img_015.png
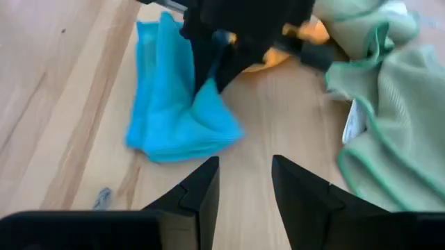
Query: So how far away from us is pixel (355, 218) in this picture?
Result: 4.9 cm
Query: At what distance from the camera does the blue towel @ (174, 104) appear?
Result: 22.1 cm
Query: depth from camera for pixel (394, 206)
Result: 21.8 cm
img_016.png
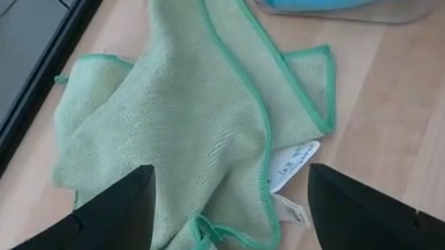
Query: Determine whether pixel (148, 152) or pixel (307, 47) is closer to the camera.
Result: Pixel (148, 152)
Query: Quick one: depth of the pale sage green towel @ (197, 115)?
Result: 28.8 cm
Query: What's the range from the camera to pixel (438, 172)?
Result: 23.9 cm
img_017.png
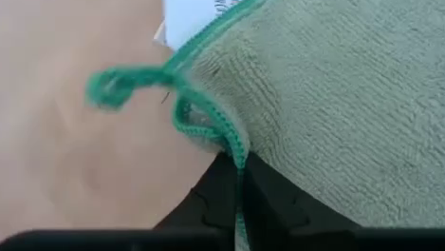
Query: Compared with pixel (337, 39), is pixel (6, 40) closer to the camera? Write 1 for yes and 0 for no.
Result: 0
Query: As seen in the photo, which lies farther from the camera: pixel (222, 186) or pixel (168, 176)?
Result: Pixel (168, 176)
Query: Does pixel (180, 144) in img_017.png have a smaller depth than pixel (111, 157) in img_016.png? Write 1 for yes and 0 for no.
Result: 1
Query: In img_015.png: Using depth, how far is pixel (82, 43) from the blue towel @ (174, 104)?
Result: 14.3 cm
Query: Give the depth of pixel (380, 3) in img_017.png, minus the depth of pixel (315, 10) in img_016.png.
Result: -18.4 cm
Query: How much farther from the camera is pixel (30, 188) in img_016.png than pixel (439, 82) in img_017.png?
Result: 24.6 cm
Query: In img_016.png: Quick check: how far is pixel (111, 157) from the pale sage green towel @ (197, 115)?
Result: 7.1 cm
